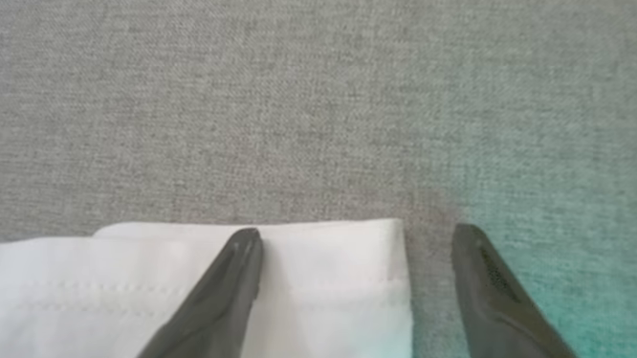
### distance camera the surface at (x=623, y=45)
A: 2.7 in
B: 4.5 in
B

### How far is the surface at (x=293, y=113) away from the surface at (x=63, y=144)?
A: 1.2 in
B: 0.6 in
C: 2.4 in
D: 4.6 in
C

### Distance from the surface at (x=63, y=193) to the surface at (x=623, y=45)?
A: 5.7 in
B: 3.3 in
A

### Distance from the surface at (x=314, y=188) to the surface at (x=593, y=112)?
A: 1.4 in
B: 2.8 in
B

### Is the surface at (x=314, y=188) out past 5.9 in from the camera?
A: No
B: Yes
A

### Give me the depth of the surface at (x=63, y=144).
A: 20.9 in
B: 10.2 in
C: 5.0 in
C

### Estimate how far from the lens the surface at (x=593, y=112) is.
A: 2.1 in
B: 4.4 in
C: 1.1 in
B

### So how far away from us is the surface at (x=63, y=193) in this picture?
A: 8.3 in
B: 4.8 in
B

